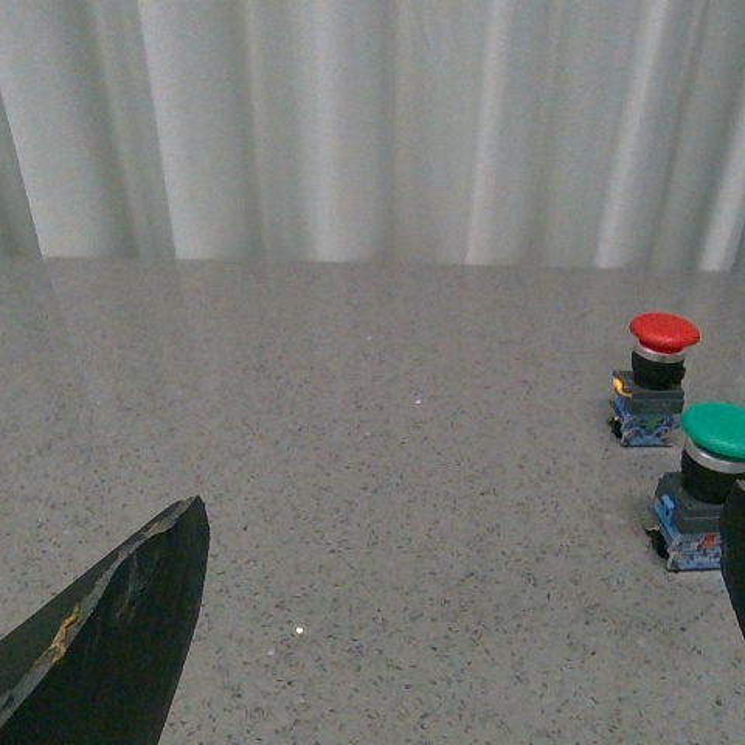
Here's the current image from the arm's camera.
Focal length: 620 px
Along the gripper's pointing direction, the green-capped button at pixel (727, 430) lies ahead of the fingertips by 14 centimetres.
The straight-line distance between the gripper tips and the red button at pixel (661, 332) is 29 centimetres.
With the gripper as reference, the green-capped button at pixel (727, 430) sits to the right.
